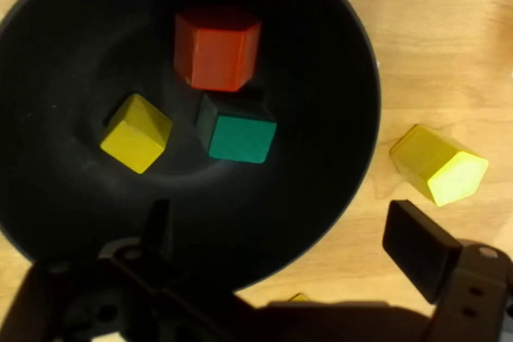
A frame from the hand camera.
[request] Estimate the red block at <217, 53>'s real width, not how big it looks in the image. Tell me briefly.
[reply] 3.8cm
[request] Distance between the bowl at <35, 119> and the red block at <217, 53> please
Tell me briefly.
[reply] ~8.7cm
[request] Straight-line distance, the yellow block at <137, 137> to the green block at <241, 137>? Tell me briefly.
[reply] Close to 5.2cm.
[request] So how far away from us is the red block at <217, 53> in this picture? Tell me briefly.
[reply] 17.2cm.
